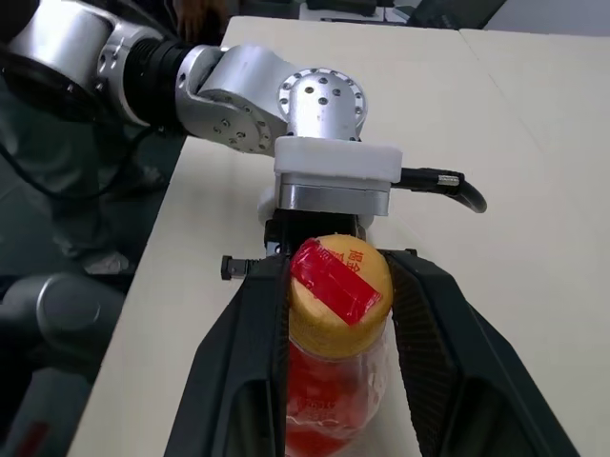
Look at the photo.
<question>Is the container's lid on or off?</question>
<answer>On</answer>
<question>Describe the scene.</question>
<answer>A black gripper is around a clear container with red contents and a yellow-orange lid with a red label on it. Behind it, a silver and black robot arm reaches over a pale tabletop. The floor to the left is dark, with what looks like a person's leg and shoe.</answer>
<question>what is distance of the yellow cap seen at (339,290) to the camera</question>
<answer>It's 3 in away.</answer>
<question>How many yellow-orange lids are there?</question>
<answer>There is one yellow-orange lid.</answer>
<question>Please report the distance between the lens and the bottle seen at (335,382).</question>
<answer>Maybe 5 in.</answer>
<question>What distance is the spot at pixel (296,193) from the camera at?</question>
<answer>6 in or so.</answer>
